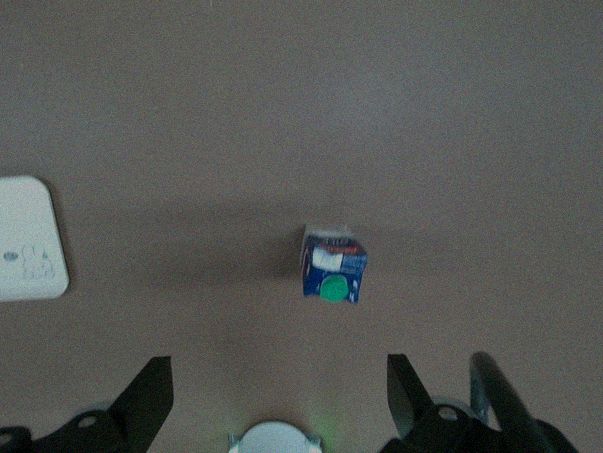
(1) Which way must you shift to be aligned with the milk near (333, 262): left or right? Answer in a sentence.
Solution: Horizontally, the milk near (333, 262) is offset from the gripper to the right.
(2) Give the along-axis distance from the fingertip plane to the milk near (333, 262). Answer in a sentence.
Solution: To be level with the milk near (333, 262), the gripper must still advance 0.274 m.
